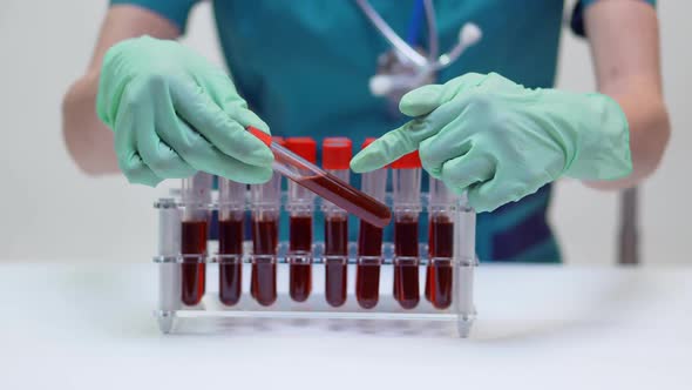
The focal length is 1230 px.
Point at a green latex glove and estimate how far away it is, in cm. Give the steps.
Location: (506, 139)
Opposite edges: (355, 155), (628, 139)
Size in the image = √((628 − 355)² + (155 − 139)²) = 273 px
True size ≈ 20.1 cm
Depth = focal length × true size / size in the image = 1230 × 20.1 / 273 = 90.6 cm
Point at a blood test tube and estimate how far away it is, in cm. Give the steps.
Location: (336, 222)
Opposite edges: (336, 307), (337, 138)
Size in the image = √((337 − 336)² + (307 − 138)²) = 169 px
True size ≈ 12.9 cm
Depth = focal length × true size / size in the image = 1230 × 12.9 / 169 = 93.9 cm
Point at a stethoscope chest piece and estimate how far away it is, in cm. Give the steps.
Location: (398, 76)
Opposite edges: (370, 85), (434, 72)
Size in the image = √((434 − 370)² + (85 − 72)²) = 65 px
True size ≈ 6.2 cm
Depth = focal length × true size / size in the image = 1230 × 6.2 / 65 = 117.3 cm
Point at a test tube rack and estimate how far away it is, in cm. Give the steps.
Location: (316, 301)
Opposite edges: (158, 275), (473, 284)
Size in the image = √((473 − 158)² + (284 − 275)²) = 315 px
True size ≈ 24.0 cm
Depth = focal length × true size / size in the image = 1230 × 24.0 / 315 = 93.7 cm
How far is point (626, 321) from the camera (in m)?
0.998
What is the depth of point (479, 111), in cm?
90.0
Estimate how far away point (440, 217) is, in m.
0.947
